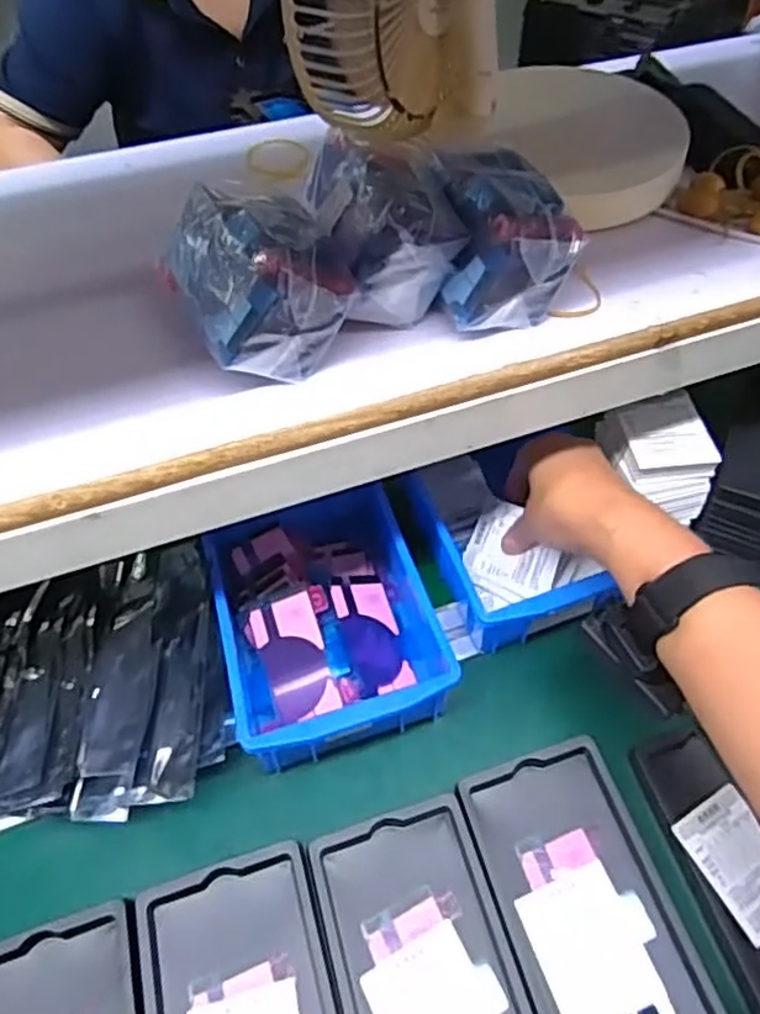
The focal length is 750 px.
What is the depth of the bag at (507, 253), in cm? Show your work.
Edge pixels: (505, 149), (505, 330)
Physical size: about 9.8 cm
Apparent size = 330 - 149 = 181 px
Distance from the camera = focal length * physical size / apparent size = 750 * 9.8 / 181 = 40.6 cm
